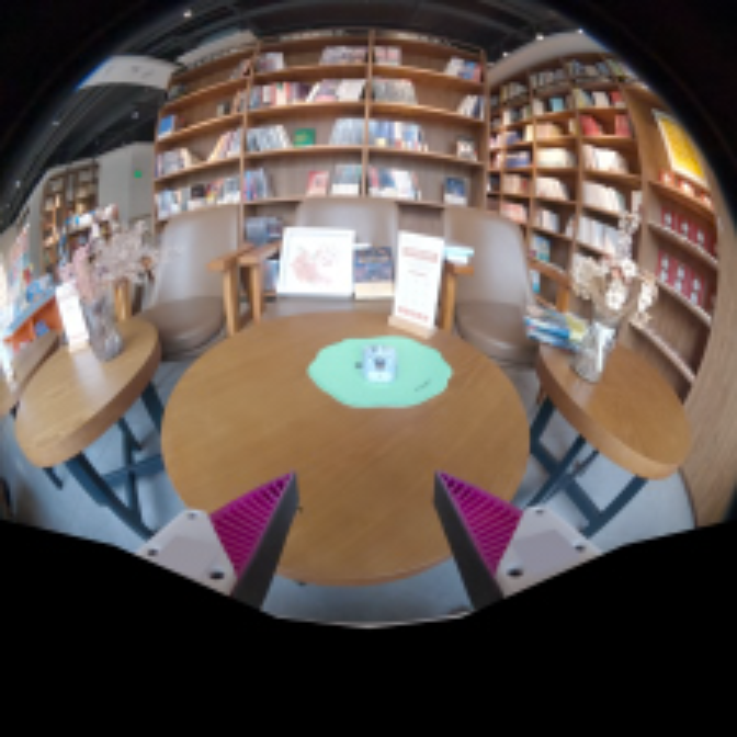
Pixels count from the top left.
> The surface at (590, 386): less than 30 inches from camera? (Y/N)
Y
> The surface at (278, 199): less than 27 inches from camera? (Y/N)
N
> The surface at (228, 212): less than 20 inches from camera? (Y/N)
N
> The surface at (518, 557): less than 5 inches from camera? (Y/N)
Y
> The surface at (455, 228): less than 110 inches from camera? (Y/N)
Y
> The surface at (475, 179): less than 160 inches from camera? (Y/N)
Y
